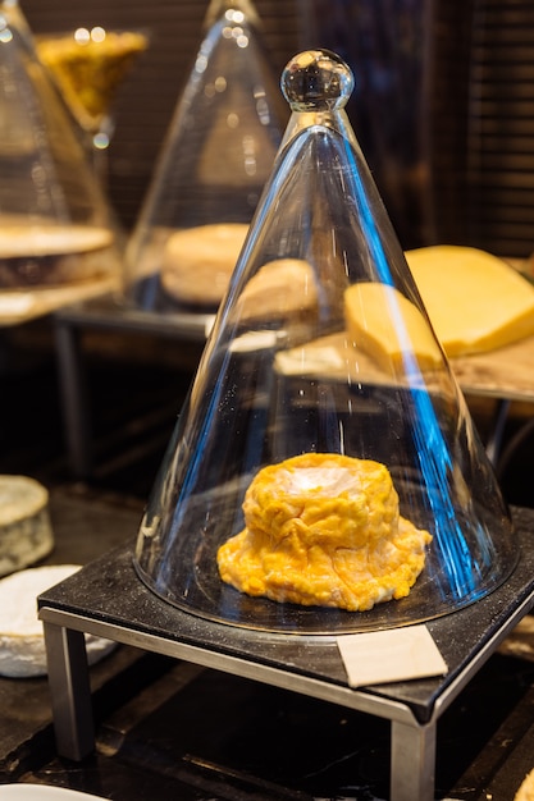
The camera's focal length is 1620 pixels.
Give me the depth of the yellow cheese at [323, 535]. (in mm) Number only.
885
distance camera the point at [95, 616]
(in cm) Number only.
90.5
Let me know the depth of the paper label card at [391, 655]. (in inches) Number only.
33.4
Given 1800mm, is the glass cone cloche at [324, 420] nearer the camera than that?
yep
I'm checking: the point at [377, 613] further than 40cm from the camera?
yep
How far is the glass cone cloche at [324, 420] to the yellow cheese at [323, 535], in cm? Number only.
7.0
